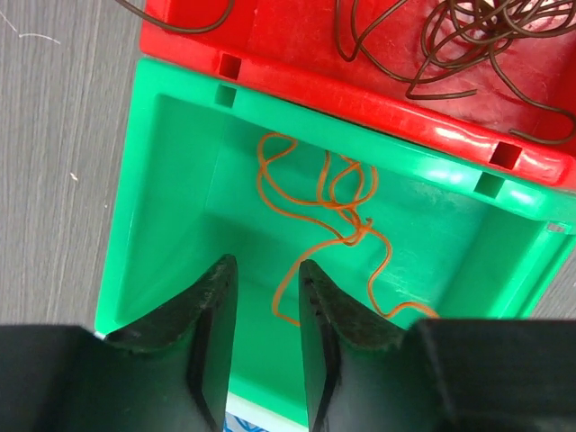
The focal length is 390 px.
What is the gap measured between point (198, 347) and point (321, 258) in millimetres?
153

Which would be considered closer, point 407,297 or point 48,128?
point 407,297

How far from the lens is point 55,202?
25.3 centimetres

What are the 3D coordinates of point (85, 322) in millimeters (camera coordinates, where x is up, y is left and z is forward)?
(-78, 148, 276)

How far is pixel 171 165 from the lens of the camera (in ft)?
0.54

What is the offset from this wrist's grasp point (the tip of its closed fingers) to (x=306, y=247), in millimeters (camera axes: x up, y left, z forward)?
(1, -19, 71)

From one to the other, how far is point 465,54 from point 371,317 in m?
0.14

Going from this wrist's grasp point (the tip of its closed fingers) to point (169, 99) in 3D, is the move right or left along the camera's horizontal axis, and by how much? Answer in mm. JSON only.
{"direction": "left", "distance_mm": 36}

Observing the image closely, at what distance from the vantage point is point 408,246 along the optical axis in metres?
0.21

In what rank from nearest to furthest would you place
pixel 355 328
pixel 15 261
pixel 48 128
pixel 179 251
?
1. pixel 355 328
2. pixel 179 251
3. pixel 48 128
4. pixel 15 261

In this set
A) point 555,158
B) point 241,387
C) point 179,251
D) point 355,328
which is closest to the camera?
point 355,328

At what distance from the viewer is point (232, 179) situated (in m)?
0.22

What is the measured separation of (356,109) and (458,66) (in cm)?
8.0

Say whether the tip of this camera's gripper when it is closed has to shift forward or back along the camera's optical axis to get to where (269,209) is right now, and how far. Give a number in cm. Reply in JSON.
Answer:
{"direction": "forward", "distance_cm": 7.0}

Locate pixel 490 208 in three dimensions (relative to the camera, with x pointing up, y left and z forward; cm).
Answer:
(0.4, -9.9, 19.2)

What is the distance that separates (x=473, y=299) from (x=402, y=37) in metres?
0.12

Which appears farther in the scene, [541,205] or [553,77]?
[553,77]

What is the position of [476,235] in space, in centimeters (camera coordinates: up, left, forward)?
(-1.0, -9.4, 19.7)

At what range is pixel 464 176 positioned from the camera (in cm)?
12.0

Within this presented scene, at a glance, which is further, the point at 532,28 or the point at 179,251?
the point at 179,251

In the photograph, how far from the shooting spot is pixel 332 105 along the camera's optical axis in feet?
0.40

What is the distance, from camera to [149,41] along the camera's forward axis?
129 millimetres

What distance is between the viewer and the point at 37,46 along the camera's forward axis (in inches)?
8.86

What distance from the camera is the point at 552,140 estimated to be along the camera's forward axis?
0.491 feet

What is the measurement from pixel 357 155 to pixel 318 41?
0.288 feet

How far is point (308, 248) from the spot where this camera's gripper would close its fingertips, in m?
0.07

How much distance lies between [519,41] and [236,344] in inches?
7.22
